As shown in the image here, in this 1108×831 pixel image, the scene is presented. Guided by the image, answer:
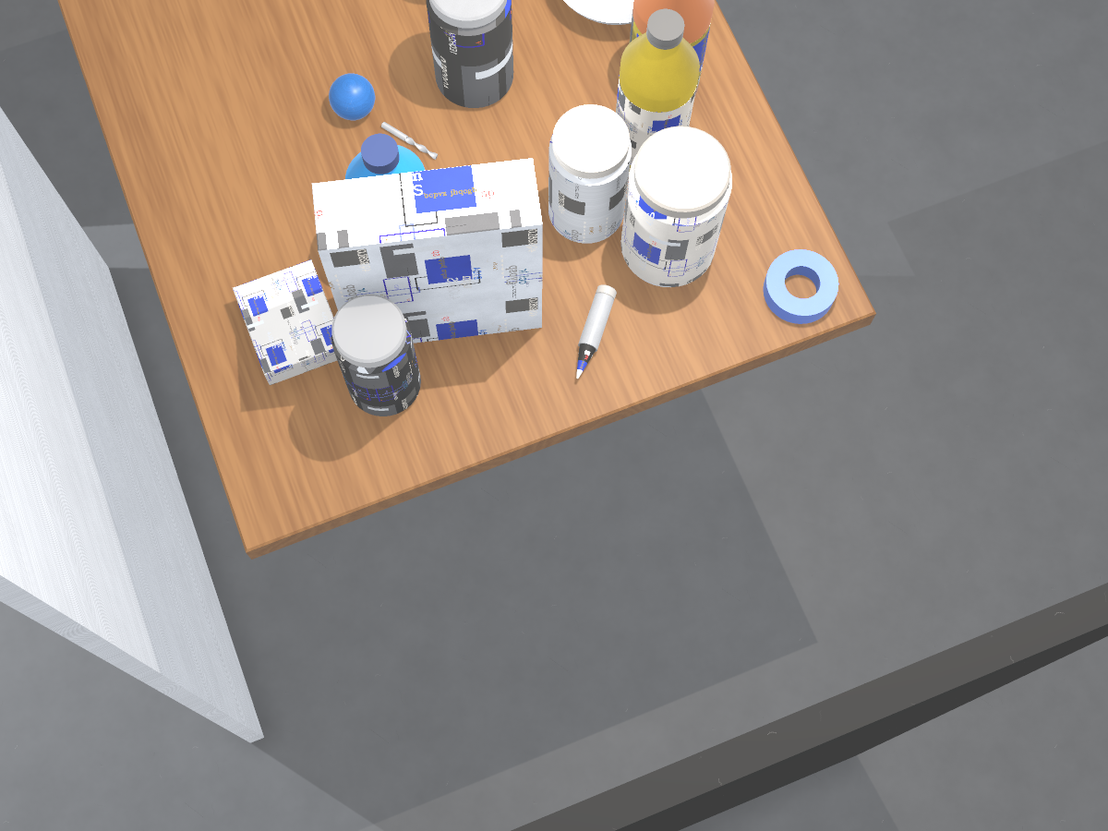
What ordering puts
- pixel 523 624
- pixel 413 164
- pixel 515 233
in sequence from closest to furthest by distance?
1. pixel 515 233
2. pixel 413 164
3. pixel 523 624

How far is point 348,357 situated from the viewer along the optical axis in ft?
3.745

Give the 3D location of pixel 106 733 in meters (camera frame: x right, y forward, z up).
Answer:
(-0.620, 1.994, -0.441)

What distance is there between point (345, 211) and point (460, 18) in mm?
239

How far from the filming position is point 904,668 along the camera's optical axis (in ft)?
2.527

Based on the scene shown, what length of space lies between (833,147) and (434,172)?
133.2 cm

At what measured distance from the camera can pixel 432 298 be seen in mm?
1199

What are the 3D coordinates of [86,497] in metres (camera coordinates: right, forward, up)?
(-0.458, 1.410, -0.080)

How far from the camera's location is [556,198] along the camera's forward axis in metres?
1.261

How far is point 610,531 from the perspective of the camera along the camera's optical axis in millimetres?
2095

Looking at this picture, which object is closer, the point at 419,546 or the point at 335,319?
the point at 335,319

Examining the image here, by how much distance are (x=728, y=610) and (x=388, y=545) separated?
0.498m

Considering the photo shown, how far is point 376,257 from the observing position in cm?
111.0

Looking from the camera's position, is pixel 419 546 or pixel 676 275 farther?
pixel 419 546

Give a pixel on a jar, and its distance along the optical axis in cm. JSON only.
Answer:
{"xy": [376, 355], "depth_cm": 114.1}

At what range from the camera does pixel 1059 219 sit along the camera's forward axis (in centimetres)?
226.5

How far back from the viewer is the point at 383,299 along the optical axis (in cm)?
115.6

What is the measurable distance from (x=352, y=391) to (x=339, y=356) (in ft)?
0.236
